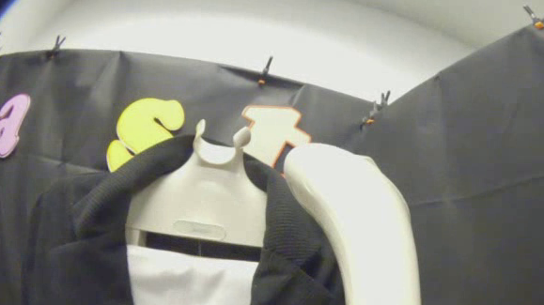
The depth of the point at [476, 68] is 496 mm.
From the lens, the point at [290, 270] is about 206 mm away.
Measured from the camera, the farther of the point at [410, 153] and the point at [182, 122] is the point at [182, 122].
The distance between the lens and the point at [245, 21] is 1040 mm.
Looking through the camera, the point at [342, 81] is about 989 mm away.
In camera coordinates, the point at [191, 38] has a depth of 930 mm.
